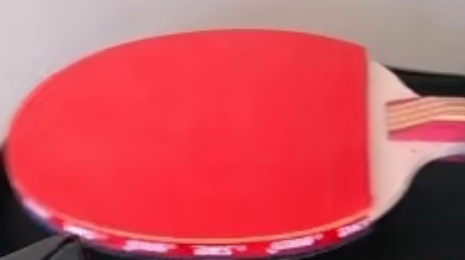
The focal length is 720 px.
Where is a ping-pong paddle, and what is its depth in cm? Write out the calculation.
Position in the image: (237, 143)
Endpoints: (10, 135), (462, 155)
Apparent size = sqrt((462 - 10)^2 + (155 - 135)^2) = 452 px
Actual size ≈ 18.1 cm
Distance from the camera = focal length * actual size / apparent size = 720 * 18.1 / 452 = 28.8 cm
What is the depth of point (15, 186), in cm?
27.3
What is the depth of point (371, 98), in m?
0.30
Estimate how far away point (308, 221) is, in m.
0.25
